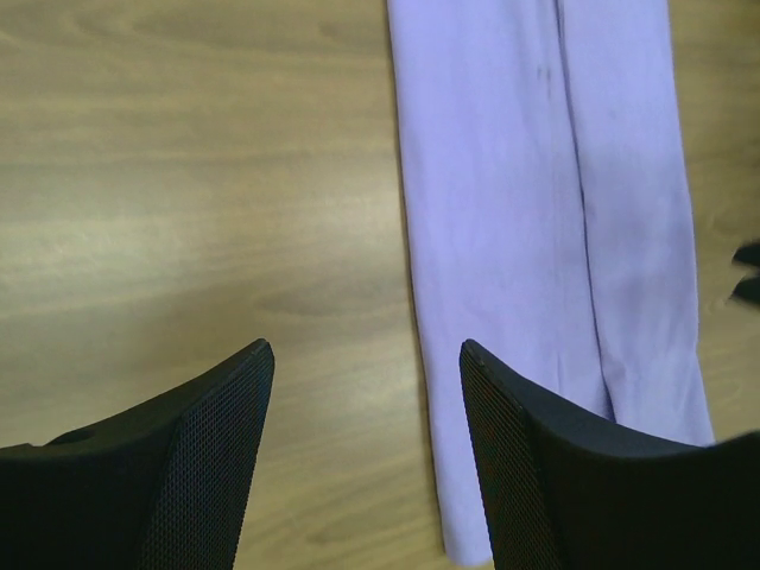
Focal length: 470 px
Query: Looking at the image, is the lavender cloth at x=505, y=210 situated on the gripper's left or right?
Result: Right
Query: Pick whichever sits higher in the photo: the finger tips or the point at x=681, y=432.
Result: The finger tips
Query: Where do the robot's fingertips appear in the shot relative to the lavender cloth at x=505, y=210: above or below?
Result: Below
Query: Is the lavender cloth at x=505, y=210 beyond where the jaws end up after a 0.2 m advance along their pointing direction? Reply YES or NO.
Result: NO
